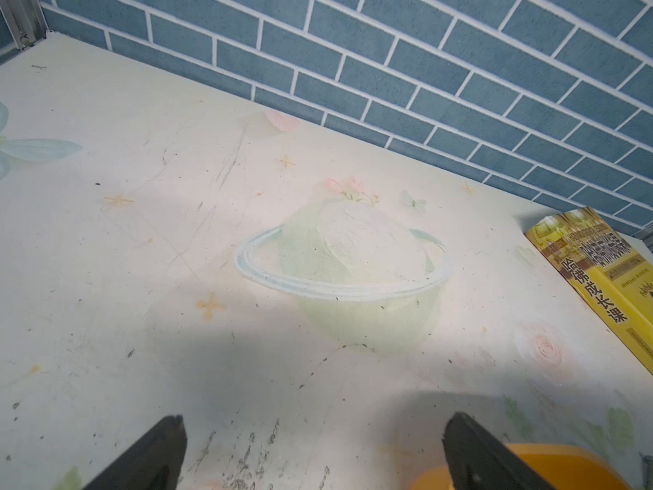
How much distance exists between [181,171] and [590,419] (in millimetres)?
512

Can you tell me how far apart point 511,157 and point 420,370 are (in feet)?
1.502

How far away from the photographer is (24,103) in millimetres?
285

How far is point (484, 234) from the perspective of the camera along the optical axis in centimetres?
43.5

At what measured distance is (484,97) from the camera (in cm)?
46.4

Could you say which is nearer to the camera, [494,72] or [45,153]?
[45,153]

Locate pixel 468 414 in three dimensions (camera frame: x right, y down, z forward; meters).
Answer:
(0.130, 0.146, 0.250)

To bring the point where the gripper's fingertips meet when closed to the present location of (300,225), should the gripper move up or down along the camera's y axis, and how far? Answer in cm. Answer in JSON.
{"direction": "up", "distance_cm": 7.5}

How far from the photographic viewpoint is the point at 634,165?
0.547m

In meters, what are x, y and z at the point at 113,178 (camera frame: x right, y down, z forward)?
(-0.213, -0.062, 0.267)

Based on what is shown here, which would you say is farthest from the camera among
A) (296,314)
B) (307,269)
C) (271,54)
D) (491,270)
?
(271,54)

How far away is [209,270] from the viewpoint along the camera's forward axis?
0.244 meters

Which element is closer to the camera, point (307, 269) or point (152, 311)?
point (152, 311)

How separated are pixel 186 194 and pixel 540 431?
0.420 meters

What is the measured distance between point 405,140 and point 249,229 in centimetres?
35.6

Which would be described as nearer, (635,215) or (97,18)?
(97,18)

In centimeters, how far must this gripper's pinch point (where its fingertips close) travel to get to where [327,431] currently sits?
13.4

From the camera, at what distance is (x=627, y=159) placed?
538 millimetres

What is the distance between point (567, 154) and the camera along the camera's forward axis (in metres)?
0.531

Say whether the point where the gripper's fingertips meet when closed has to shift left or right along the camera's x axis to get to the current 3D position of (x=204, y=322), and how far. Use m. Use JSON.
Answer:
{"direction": "left", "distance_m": 0.095}

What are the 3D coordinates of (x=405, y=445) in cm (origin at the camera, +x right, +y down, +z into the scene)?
(6.3, 15.1, 21.5)

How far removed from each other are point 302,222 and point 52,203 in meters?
0.229

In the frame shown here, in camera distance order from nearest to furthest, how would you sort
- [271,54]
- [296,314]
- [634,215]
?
[296,314], [271,54], [634,215]

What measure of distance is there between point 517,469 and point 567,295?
471 millimetres

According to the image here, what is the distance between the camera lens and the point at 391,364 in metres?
0.251

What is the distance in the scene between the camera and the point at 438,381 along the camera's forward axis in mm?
258

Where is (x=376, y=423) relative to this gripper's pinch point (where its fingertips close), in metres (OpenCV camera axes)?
(0.045, 0.079, 0.125)
